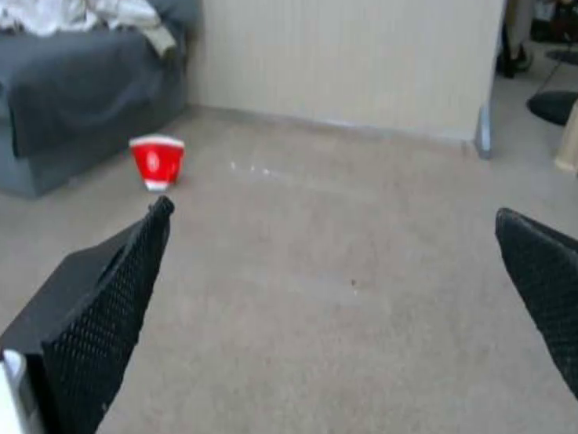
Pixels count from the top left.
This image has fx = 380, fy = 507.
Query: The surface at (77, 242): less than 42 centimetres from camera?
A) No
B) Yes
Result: A) No
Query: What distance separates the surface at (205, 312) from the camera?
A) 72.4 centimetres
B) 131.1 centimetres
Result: A) 72.4 centimetres
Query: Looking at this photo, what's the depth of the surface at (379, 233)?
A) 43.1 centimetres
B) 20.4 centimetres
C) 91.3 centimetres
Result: C) 91.3 centimetres
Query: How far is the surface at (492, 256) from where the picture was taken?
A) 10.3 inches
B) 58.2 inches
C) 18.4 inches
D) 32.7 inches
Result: D) 32.7 inches
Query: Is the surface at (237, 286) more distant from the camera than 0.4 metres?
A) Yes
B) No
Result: A) Yes
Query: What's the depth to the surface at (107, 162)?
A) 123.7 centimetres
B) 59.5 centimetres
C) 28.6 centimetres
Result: A) 123.7 centimetres
